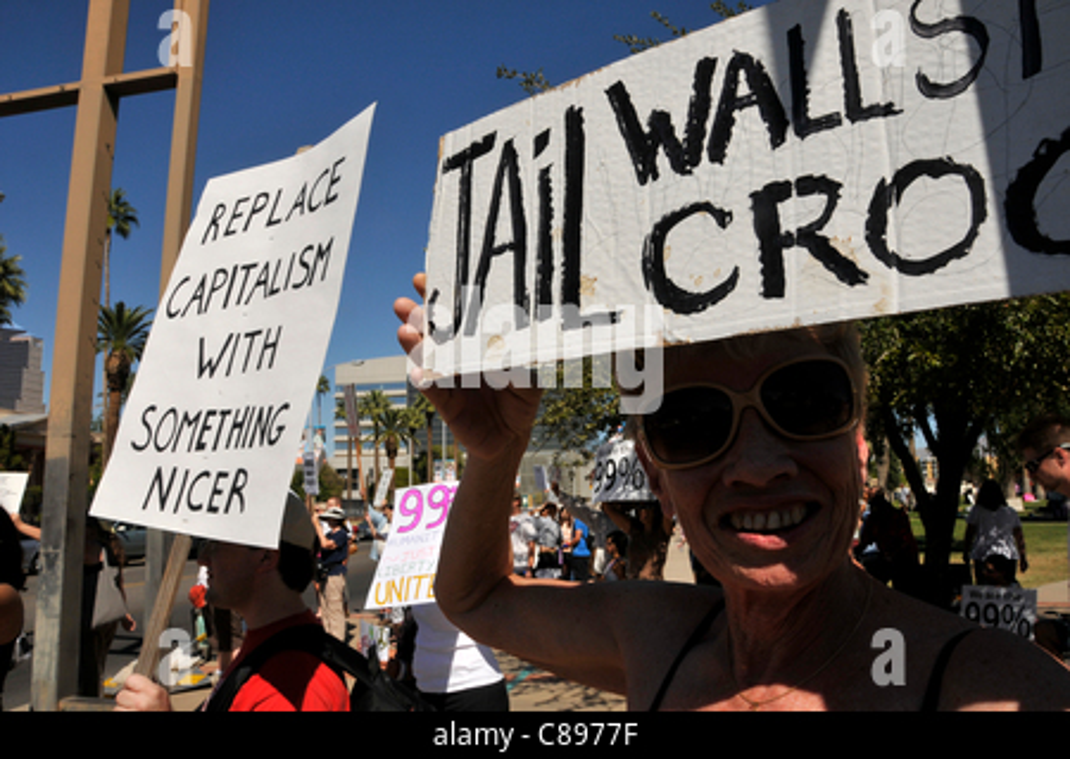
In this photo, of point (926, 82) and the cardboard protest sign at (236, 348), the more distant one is the cardboard protest sign at (236, 348).
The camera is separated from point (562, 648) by 4 ft.
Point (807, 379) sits 3 ft from the camera.
